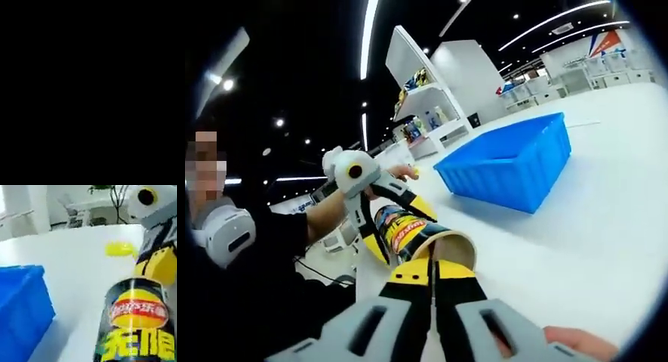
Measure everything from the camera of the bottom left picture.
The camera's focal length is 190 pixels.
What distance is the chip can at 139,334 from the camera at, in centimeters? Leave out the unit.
10.5
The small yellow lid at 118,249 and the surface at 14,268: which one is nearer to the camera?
surface at 14,268
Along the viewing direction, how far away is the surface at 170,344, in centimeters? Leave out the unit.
10.1
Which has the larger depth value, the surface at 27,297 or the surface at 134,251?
surface at 134,251
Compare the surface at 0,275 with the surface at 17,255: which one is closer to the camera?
surface at 0,275
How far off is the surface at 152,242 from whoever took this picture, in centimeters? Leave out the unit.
21.9
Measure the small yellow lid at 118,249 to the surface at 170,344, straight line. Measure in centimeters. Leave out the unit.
33.6
